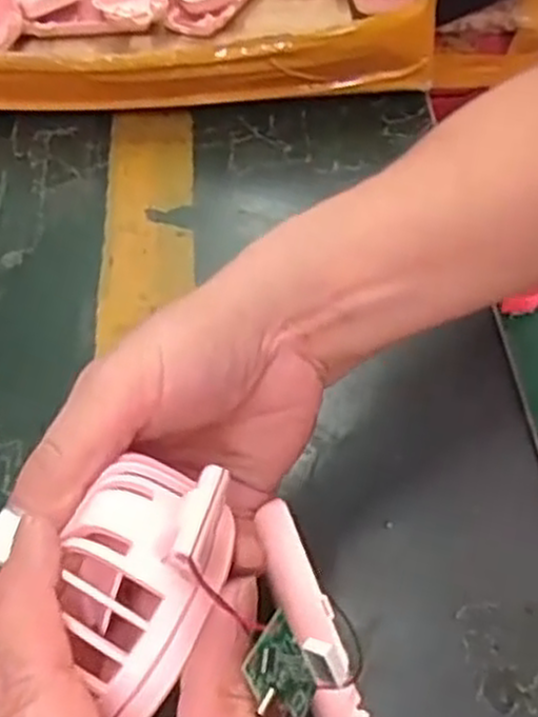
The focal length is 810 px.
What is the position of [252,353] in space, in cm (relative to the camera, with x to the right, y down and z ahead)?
(-0.5, -0.2, 26.4)

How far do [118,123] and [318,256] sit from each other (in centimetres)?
27.4

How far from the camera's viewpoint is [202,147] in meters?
0.498

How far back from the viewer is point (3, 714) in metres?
0.181

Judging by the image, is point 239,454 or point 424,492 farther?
point 424,492

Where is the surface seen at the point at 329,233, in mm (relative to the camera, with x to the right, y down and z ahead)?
(22, -46, 295)

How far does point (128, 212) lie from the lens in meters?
0.462

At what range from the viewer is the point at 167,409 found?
0.246 metres

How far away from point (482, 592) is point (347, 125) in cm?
30.4

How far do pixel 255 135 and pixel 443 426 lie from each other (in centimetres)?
23.6

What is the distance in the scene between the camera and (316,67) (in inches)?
18.77

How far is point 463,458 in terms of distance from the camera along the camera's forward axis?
0.347 metres

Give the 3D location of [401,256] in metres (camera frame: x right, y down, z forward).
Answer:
(0.048, -0.037, 0.292)

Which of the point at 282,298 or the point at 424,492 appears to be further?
the point at 424,492

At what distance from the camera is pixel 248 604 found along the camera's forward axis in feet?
0.713

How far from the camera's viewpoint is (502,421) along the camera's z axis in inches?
14.00

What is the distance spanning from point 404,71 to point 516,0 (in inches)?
23.29

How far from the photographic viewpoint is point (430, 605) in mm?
307

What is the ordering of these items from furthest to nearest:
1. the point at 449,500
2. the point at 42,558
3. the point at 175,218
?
1. the point at 175,218
2. the point at 449,500
3. the point at 42,558

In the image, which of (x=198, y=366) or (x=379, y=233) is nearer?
(x=198, y=366)

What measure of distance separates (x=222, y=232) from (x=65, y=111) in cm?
15.2

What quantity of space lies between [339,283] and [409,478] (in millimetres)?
103

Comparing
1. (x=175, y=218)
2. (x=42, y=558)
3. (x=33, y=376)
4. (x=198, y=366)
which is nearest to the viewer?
(x=42, y=558)
